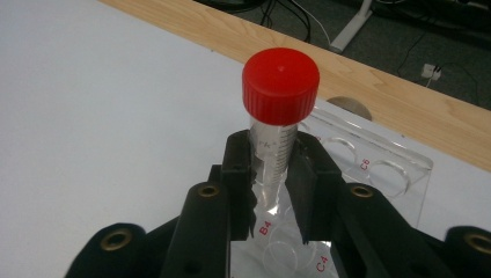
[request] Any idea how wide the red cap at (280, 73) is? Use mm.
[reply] 16 mm
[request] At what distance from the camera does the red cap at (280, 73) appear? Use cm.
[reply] 5.6 cm
